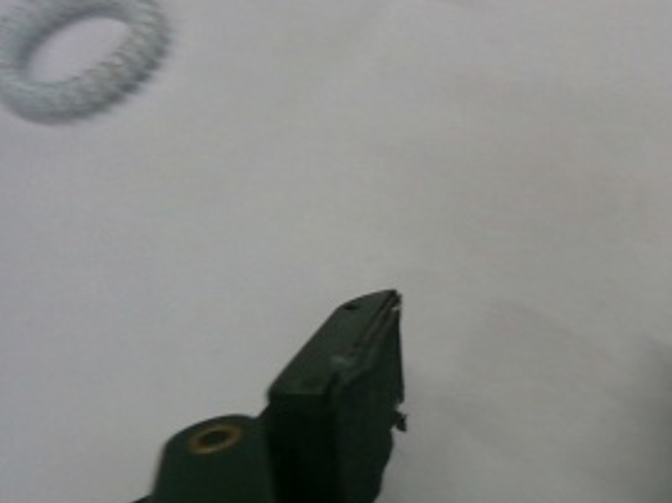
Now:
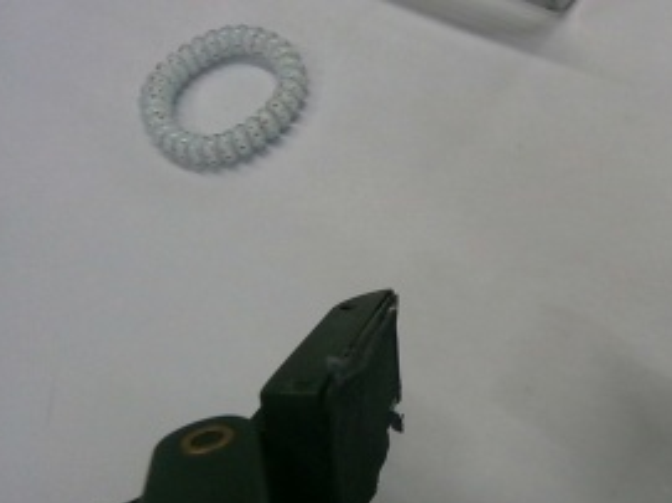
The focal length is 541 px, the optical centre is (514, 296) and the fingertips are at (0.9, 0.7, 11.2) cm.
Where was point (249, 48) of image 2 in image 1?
[106, 1]
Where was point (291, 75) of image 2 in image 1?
[145, 21]
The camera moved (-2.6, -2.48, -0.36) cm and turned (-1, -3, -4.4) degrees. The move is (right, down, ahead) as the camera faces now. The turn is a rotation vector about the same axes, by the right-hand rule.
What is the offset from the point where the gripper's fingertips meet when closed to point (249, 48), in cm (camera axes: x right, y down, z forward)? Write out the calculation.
In image 1: (106, 1)
Lens distortion: small
With the camera's turn undone = (106, 1) rotated by (1, 3, 4.4) degrees = (168, -29)
Disparity in x = 168 − 249 = -81 px
Pixels from centre = 168 − 514 = -346 px
Depth = (focal length × move right − pixels from centre × move ahead) ÷ disparity = (541 × (-2.6) − (-346) × (-0.36)) ÷ (-81) = (-1406.6 − 124.56) ÷ (-81) = -1531.16 ÷ (-81) = 18.9 cm
Right of the camera = (x − centre x) × depth ÷ focal length = (249 − 514) × 18.9 ÷ 541 = -9.3 cm
Down from the camera = (y − centre y) × depth ÷ focal length = (48 − 296) × 18.9 ÷ 541 = -8.7 cm
Offset = (right, down, depth) − fingertips = (-9.3, -8.7, 18.9) − (0.9, 0.7, 11.2) = (-10.2, -9.4, 7.7) cm
Between the fingers? no
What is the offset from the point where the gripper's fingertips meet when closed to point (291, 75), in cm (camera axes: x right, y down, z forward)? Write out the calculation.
In image 1: (145, 21)
Lens distortion: small
With the camera's turn undone = (145, 21) rotated by (1, 3, 4.4) degrees = (204, -8)
Disparity in x = 204 − 291 = -87 px
Pixels from centre = 204 − 514 = -310 px
Depth = (focal length × move right − pixels from centre × move ahead) ÷ disparity = (541 × (-2.6) − (-310) × (-0.36)) ÷ (-87) = (-1406.6 − 111.6) ÷ (-87) = -1518.2 ÷ (-87) = 17.5 cm
Right of the camera = (x − centre x) × depth ÷ focal length = (291 − 514) × 17.5 ÷ 541 = -7.2 cm
Down from the camera = (y − centre y) × depth ÷ focal length = (75 − 296) × 17.5 ÷ 541 = -7.1 cm
Offset = (right, down, depth) − fingertips = (-7.2, -7.1, 17.5) − (0.9, 0.7, 11.2) = (-8.1, -7.8, 6.3) cm
Between the fingers? no
